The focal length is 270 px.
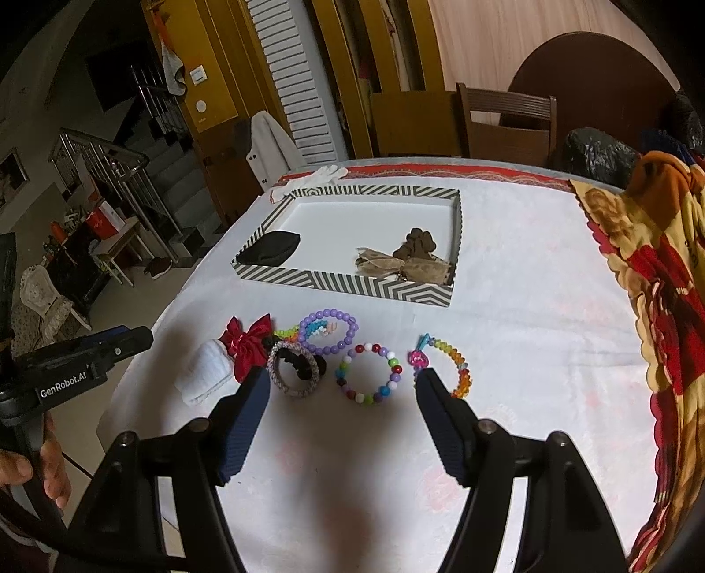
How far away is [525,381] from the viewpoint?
0.22 metres

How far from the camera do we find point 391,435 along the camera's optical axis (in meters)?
0.23

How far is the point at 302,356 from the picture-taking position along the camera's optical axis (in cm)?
27.2

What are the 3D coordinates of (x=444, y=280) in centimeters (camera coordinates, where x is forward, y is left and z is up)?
(29.8, -12.1, 2.4)

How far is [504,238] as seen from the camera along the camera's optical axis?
35.4cm

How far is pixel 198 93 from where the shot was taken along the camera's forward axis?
846mm

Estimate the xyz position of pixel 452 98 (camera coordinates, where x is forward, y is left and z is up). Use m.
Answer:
(0.706, -0.403, 0.735)

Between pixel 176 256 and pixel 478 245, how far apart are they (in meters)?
2.46

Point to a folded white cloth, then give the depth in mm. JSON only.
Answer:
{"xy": [204, 373], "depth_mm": 281}

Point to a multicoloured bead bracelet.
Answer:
(368,373)

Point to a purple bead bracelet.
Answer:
[328,330]

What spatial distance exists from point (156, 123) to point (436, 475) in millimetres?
4217

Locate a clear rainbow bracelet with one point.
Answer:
(445, 366)

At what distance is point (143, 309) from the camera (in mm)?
1801

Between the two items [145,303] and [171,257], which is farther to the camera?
[171,257]

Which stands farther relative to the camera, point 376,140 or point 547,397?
point 376,140

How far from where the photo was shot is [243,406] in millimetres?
87

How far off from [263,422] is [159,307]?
198.4 centimetres

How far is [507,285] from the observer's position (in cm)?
30.0

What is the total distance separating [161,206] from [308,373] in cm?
240.5

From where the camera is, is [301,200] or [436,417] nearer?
[436,417]
